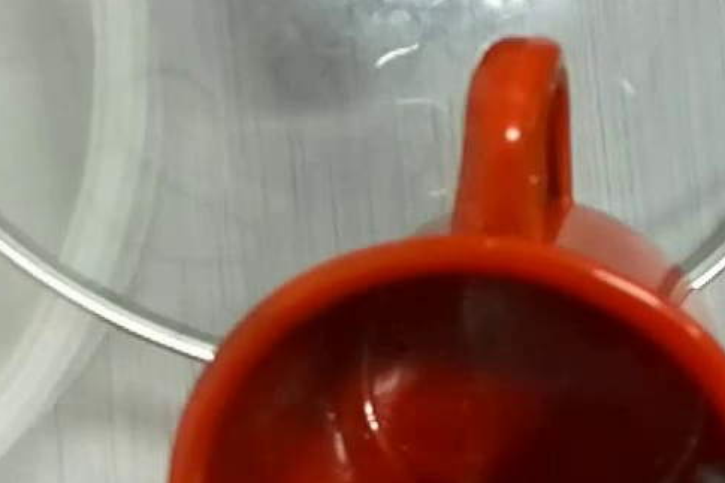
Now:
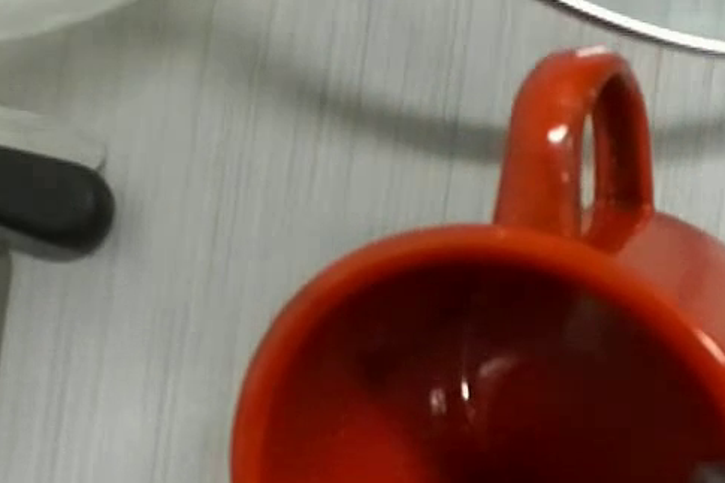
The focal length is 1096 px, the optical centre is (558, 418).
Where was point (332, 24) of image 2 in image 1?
[165, 406]
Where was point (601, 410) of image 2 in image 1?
moved
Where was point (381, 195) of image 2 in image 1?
out of view
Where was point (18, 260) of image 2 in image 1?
out of view
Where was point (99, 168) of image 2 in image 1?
out of view
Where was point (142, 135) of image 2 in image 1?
out of view
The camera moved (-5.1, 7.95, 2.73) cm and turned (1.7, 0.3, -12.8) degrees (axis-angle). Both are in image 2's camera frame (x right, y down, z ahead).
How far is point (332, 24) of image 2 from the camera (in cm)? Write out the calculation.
Same point in image 1: (165, 406)
Lens distortion: small
With the camera's turn undone = (165, 406) rotated by (-1.7, -0.3, 12.8) degrees = (168, 351)
Parallax in y = 351 - 24 = 327 px
Pixels from centre = 351 - 418 = -67 px
Depth = (focal length * move down - pixels from centre * move ahead) / parallax = (1096 * 7.95 - (-67) * 2.73) / 327 = (8713.2 - (-182.91)) / 327 = 8896.11 / 327 = 27.2 cm
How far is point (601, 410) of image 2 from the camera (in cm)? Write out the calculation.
Same point in image 1: it moved, so can't triangulate
Estimated depth: about 20.9 cm
